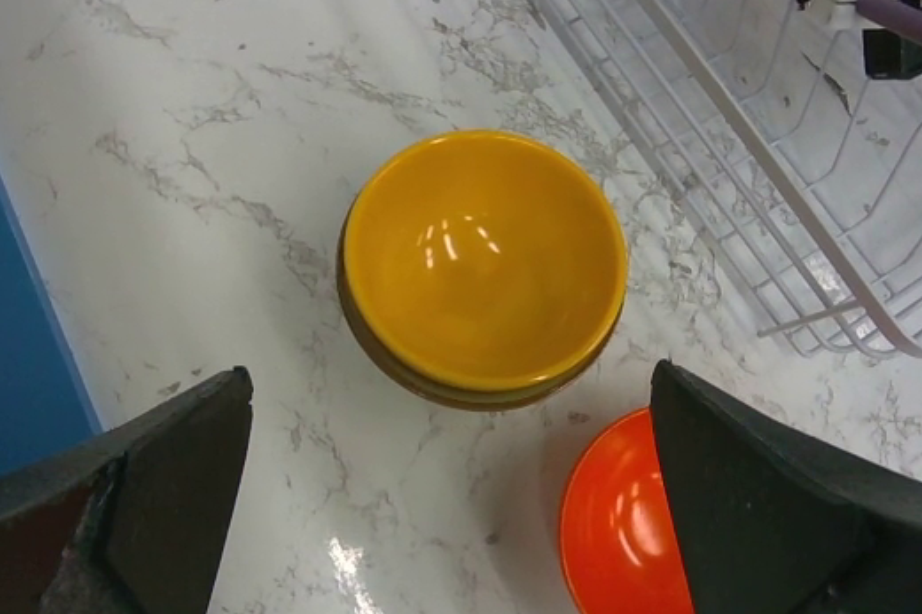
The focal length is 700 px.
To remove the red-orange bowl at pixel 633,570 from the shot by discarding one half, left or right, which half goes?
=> right
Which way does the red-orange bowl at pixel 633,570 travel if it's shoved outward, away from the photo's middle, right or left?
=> right
